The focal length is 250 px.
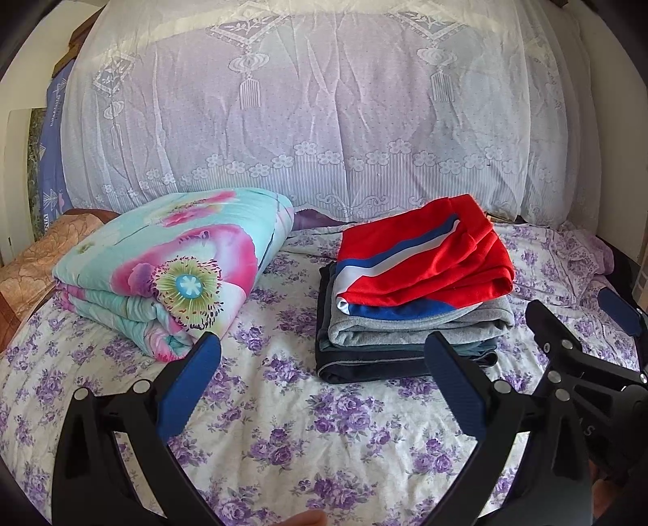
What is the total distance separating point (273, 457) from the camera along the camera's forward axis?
0.185m

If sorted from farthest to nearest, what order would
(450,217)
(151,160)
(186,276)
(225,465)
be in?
(151,160), (450,217), (186,276), (225,465)

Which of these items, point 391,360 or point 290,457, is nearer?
point 290,457

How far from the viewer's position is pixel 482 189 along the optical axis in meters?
0.474

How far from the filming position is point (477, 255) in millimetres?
257

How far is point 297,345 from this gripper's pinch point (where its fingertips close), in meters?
0.207

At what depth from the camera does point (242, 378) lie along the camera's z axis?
263 mm

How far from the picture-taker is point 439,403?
9.28 inches

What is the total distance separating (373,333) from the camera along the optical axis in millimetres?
280

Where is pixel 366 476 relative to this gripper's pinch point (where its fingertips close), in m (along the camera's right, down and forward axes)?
(0.042, 0.162, 0.037)

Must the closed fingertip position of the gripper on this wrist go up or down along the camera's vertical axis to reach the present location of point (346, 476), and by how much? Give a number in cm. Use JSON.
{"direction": "down", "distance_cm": 16.0}

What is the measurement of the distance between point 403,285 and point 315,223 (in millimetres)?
390

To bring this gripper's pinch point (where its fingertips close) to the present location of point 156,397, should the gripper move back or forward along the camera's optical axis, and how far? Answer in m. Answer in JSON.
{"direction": "back", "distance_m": 0.070}

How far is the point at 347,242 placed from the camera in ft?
1.241

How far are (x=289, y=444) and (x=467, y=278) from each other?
0.260 metres

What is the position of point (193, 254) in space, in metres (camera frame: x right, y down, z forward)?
(-0.170, -0.015, 0.299)

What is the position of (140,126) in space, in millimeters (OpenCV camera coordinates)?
(-507, -388, 475)

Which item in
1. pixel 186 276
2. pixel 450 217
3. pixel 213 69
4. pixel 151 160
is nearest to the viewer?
pixel 186 276

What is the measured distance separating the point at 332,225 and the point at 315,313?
0.293 m

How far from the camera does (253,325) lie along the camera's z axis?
347 millimetres

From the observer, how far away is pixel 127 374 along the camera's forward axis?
0.223 m

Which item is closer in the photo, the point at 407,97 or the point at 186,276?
the point at 186,276

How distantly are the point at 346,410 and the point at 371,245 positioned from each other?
0.224 m

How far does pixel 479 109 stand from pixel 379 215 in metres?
0.370

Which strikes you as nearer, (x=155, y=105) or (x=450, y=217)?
(x=450, y=217)

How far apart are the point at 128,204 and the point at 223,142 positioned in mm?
403

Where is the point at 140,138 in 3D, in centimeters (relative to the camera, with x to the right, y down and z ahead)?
(-51.1, -35.8, 49.6)
